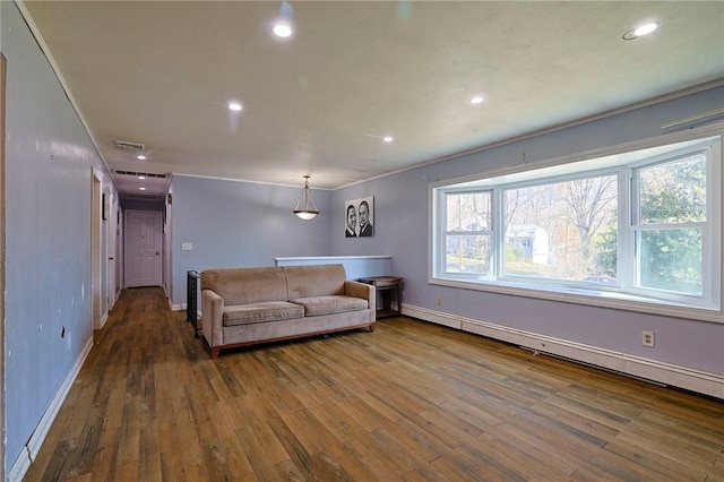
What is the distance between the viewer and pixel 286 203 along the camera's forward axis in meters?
6.96

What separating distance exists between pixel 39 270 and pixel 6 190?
0.70 m

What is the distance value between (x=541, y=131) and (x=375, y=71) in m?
2.21

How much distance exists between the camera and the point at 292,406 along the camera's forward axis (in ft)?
7.97

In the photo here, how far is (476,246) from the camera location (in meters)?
4.68

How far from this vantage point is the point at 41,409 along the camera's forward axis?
6.68 feet

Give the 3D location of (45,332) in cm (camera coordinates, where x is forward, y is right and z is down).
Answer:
(215, -206, 59)

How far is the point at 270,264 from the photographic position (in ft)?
22.2

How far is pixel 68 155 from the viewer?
272 cm

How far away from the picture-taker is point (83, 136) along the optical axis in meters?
3.26

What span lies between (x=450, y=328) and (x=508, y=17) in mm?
3757

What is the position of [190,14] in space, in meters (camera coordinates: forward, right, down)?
(1.73, -0.90, -1.19)

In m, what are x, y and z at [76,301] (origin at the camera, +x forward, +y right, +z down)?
(2.99, -2.59, 0.55)

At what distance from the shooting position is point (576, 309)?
10.9 feet

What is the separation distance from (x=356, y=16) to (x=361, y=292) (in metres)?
3.43

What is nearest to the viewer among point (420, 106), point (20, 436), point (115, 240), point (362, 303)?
point (20, 436)

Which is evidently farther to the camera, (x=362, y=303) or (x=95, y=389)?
(x=362, y=303)

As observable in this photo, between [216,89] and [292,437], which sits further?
[216,89]

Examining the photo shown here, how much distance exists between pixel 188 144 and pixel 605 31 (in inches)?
162

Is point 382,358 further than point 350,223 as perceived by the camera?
No

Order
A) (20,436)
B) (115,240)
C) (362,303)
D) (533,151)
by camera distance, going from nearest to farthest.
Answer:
(20,436) → (533,151) → (362,303) → (115,240)

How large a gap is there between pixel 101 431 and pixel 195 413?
20.9 inches

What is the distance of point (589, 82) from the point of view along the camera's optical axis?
2.49 meters
